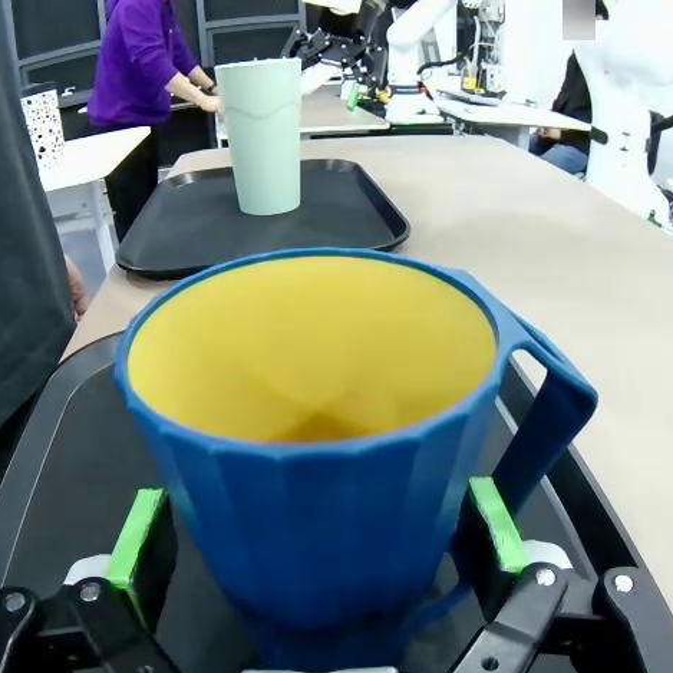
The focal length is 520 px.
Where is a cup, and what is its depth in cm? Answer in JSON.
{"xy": [261, 89], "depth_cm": 44.4}
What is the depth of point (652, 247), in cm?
44.4
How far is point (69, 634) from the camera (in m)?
0.08
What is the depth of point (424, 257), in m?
0.42
